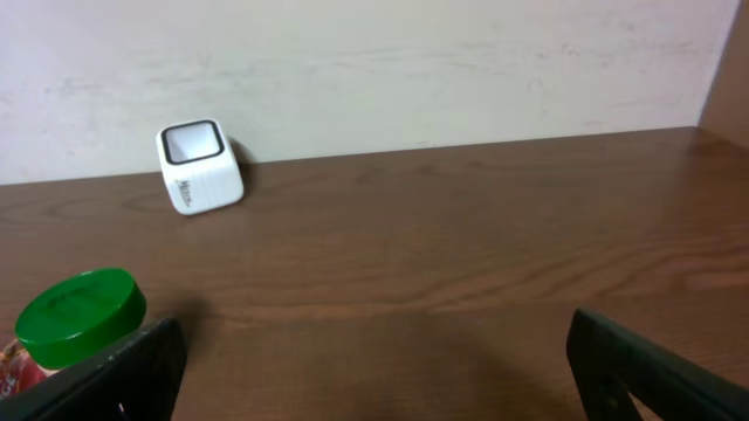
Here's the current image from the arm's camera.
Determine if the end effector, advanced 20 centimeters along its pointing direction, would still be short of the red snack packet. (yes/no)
No
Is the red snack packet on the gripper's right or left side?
Left
